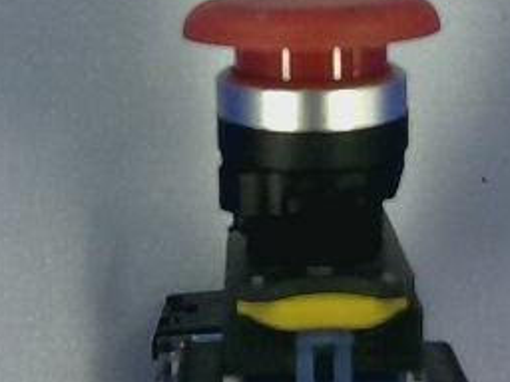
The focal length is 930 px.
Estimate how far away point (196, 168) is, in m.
0.23
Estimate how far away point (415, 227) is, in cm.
23.2
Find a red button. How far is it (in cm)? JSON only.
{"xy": [293, 36], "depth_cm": 14.0}
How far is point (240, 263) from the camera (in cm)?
14.4
